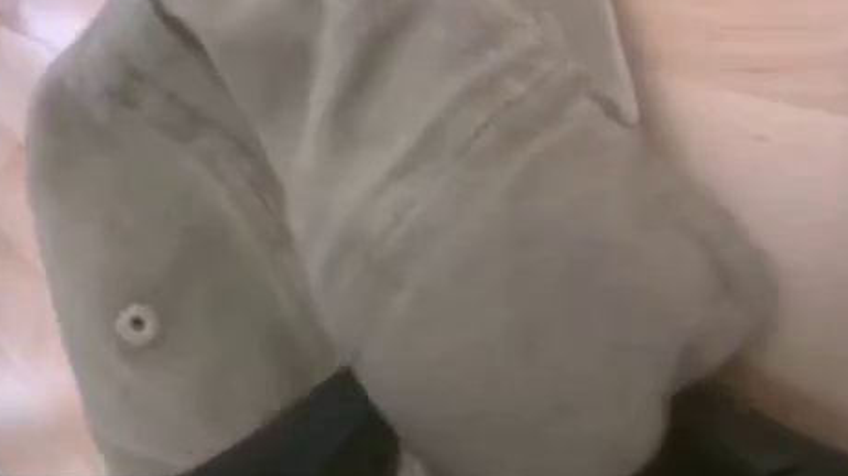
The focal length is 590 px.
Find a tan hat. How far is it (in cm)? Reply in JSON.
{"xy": [352, 183], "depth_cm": 8.9}
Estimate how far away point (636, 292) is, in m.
0.081
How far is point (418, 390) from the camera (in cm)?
8.1
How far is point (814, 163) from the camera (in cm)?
9.2
